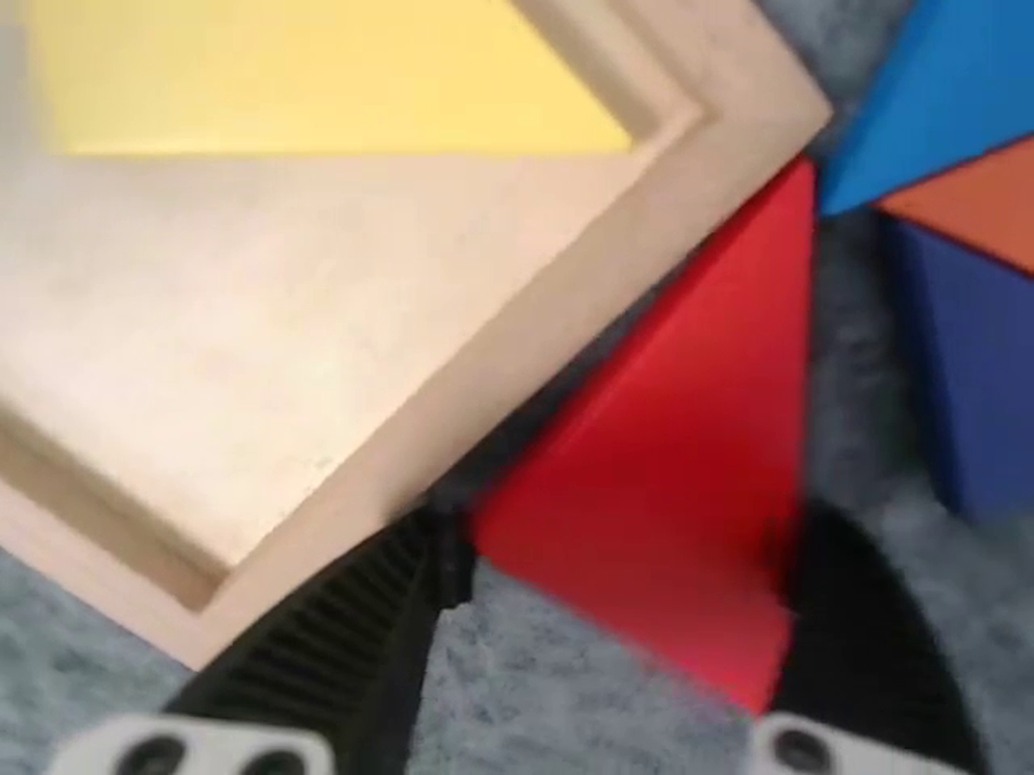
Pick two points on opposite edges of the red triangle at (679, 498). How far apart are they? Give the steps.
Actual span ≈ 6.4 cm
Edge pixels: (606, 626), (810, 270)
Apparent span = √((810 - 606)² + (626 - 270)²) = 410 px
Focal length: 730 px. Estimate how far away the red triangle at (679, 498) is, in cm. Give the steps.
Distance = focal length · actual span / apparent span = 730 · 6.4 / 410 = 11.4 cm
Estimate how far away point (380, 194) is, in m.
0.105
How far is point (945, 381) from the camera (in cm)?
10.0
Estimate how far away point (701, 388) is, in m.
0.104
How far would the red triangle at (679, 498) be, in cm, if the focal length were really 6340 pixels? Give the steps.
Distance = focal length · actual span / apparent span = 6340 · 6.4 / 410 = 99.0 cm
